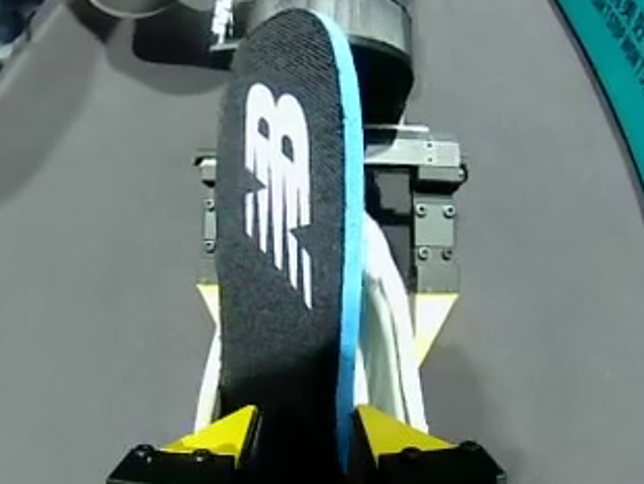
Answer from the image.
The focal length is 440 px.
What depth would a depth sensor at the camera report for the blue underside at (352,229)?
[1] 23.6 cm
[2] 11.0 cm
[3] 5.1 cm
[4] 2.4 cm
2
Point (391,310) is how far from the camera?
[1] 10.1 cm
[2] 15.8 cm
2
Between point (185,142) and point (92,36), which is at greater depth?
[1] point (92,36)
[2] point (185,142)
1
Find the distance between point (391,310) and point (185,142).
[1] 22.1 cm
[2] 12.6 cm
1
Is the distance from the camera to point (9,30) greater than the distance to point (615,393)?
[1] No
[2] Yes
2
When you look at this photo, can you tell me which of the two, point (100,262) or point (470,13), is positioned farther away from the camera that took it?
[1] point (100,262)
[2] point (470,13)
2
